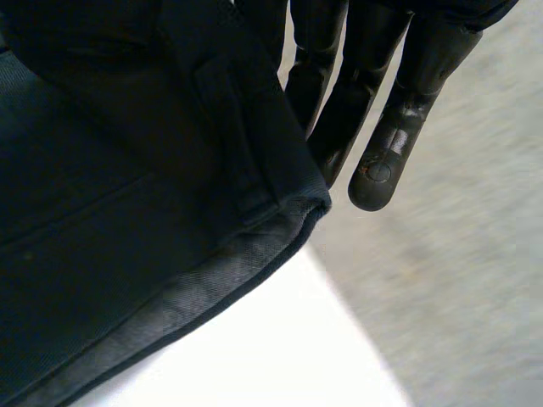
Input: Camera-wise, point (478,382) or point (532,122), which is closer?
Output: point (532,122)
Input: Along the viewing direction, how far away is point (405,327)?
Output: 579 mm
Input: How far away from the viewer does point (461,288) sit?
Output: 535 mm
